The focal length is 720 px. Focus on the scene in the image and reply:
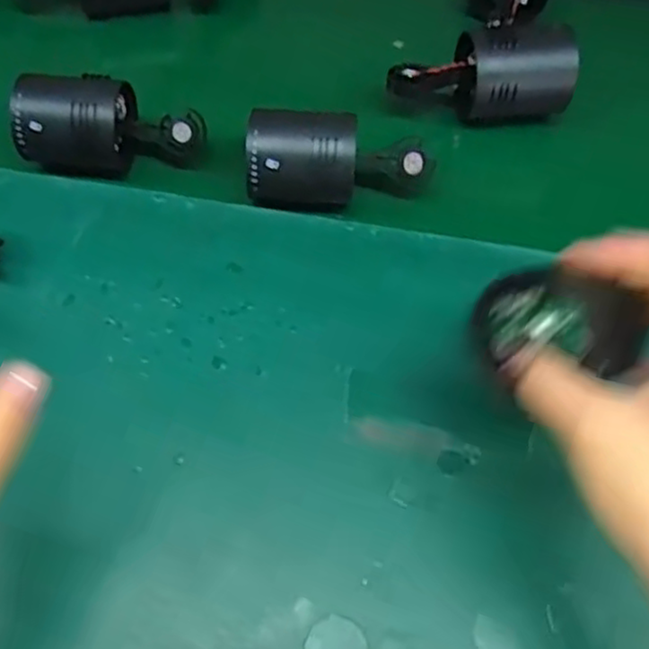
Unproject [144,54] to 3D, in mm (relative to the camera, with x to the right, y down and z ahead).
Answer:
(-145, -216, 580)

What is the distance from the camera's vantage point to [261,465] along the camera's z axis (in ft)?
1.237

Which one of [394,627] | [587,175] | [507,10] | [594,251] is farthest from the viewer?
[587,175]

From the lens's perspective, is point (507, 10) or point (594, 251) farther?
point (507, 10)

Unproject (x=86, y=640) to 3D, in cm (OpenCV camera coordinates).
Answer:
(-11.8, 15.6, 34.2)

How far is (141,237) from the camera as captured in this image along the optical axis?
44.6 cm

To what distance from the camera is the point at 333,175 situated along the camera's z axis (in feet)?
1.442

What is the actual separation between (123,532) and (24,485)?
0.060 metres

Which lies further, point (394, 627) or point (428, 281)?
point (428, 281)

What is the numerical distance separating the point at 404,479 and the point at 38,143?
0.304 metres

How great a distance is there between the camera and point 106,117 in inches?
17.40

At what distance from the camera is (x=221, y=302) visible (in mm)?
426

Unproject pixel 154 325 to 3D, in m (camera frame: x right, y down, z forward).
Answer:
(-0.099, 0.000, 0.415)

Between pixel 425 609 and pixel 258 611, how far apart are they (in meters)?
0.082

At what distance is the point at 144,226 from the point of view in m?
0.450

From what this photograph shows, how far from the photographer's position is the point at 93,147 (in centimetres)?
44.4

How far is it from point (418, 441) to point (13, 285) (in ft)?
0.832

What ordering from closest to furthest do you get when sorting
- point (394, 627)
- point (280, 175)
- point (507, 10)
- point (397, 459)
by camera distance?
point (394, 627) < point (397, 459) < point (280, 175) < point (507, 10)

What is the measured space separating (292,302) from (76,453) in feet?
0.495

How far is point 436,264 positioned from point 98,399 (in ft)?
0.703

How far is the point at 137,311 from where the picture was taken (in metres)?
0.421

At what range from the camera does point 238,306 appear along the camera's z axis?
426 mm
